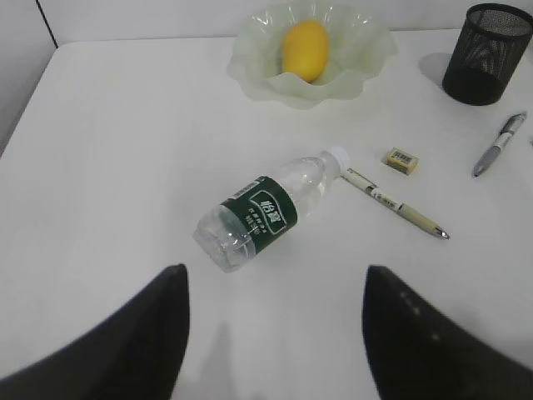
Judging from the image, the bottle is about 184 millimetres long.
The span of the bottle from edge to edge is 56 millimetres.
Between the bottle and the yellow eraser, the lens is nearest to the bottle.
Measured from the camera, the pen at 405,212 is 427 millimetres away.
